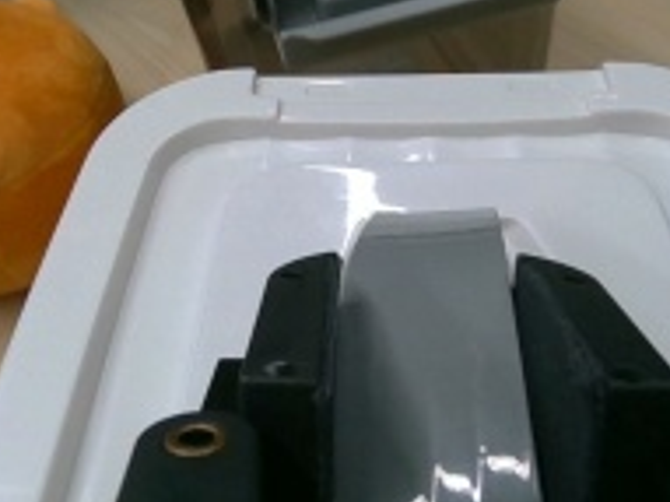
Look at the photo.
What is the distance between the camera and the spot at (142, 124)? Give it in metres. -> around 0.186 metres
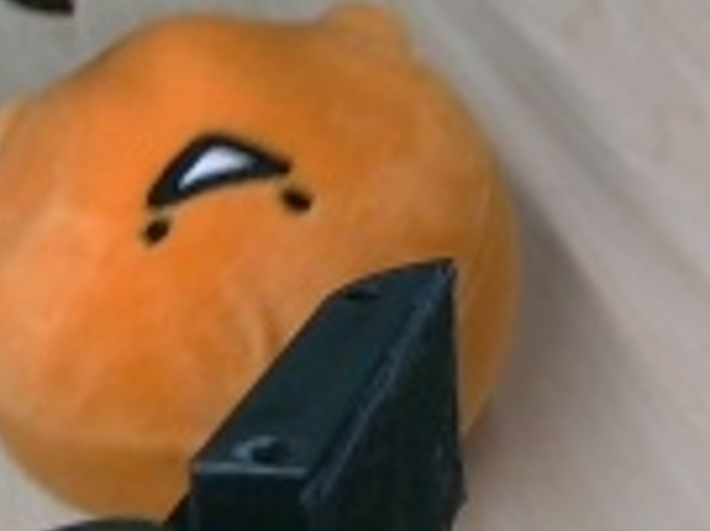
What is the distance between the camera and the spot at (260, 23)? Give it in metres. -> around 0.293 metres
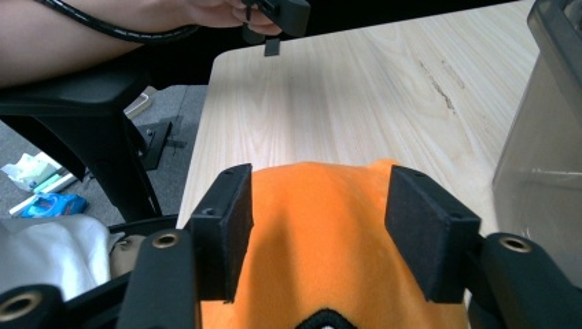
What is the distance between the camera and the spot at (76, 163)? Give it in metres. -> around 1.145 metres
